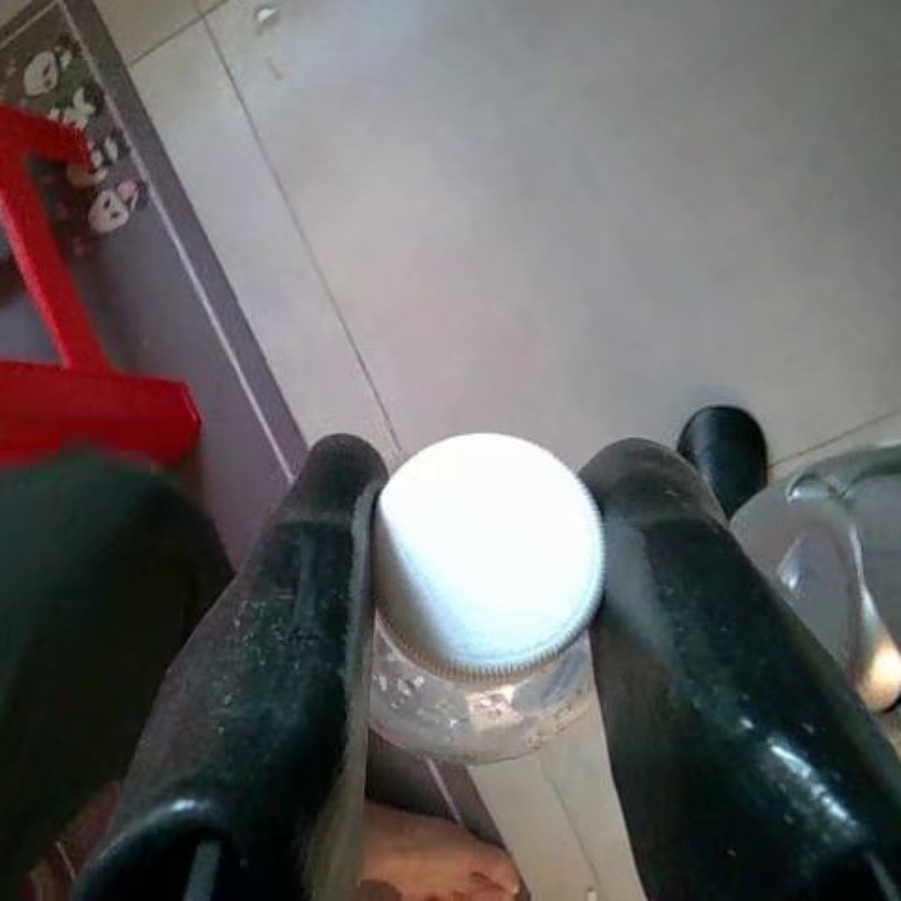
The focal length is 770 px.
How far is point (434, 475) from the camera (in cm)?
8.7
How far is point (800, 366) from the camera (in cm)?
61.0
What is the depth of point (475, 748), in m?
0.10
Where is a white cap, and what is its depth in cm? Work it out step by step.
Pixel: (488, 535)
Edges: (488, 434), (488, 678)
Size in pixels = 678 - 434 = 244 px
Real size ≈ 2.7 cm
Depth = focal length · real size / size in pixels = 770 · 2.7 / 244 = 8.5 cm
